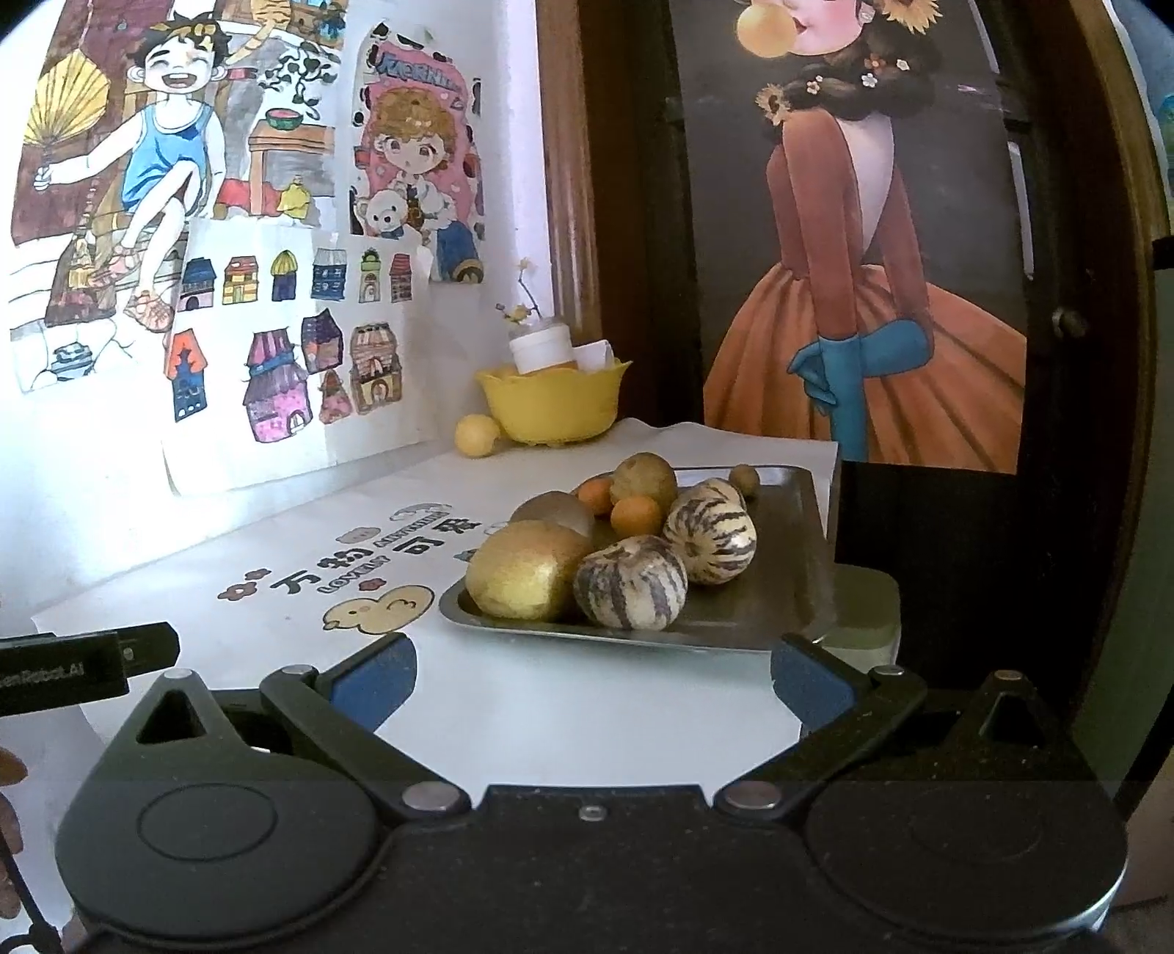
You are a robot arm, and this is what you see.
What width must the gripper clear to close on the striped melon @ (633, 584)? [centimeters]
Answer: 5.2 cm or so.
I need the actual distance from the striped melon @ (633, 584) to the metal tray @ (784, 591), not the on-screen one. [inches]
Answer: It's about 4.1 in.
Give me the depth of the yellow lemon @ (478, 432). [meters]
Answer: I'd say 0.674 m.
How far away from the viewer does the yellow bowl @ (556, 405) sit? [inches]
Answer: Its depth is about 26.5 in.
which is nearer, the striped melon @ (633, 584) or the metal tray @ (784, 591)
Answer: The striped melon, it seems.
